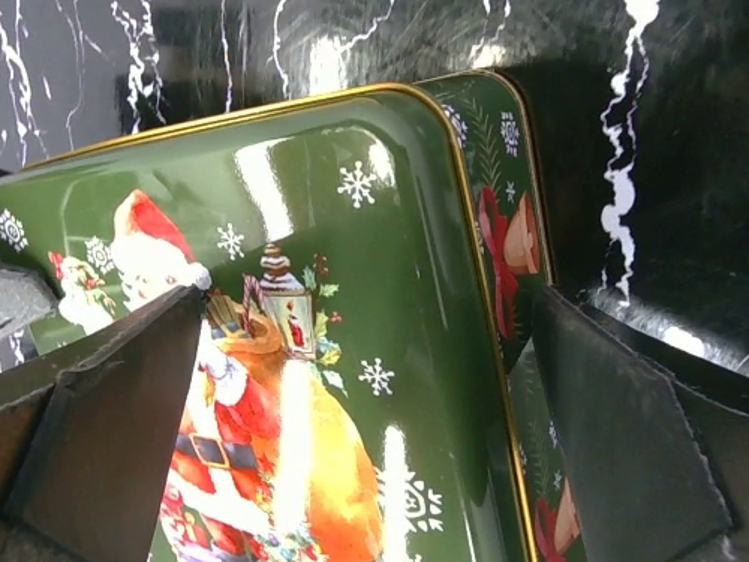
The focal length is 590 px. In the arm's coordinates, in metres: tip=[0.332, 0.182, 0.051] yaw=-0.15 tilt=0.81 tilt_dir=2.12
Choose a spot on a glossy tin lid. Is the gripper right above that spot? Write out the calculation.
Glossy tin lid: pixel (345, 442)
Spot straight below the gripper: (363, 300)
Gap right in the picture ~ 0.008 m (measured in the arm's xy plane; from this camera angle, the point appears left of the landing spot)
Gap up in the picture ~ -0.027 m
Picture right, in the arm's axes = (cos(yaw), sin(yaw)) = (cos(-0.15), sin(-0.15)) = (0.989, -0.149)
Picture up, in the arm's axes = (-sin(yaw), cos(yaw)) = (0.149, 0.989)
Move = gap right * picture right + gap up * picture up = 0.008 * (0.989, -0.149) + (-0.027) * (0.149, 0.989) = (0.004, -0.028) m
Target = tip + move = (0.332, 0.182) + (0.004, -0.028) = (0.336, 0.154) m
Length of the move = sqrt(0.004**2 + (-0.028)**2) = 0.028 m
Lined up (within 0.02 m)? 0.028 >= 0.02, so no
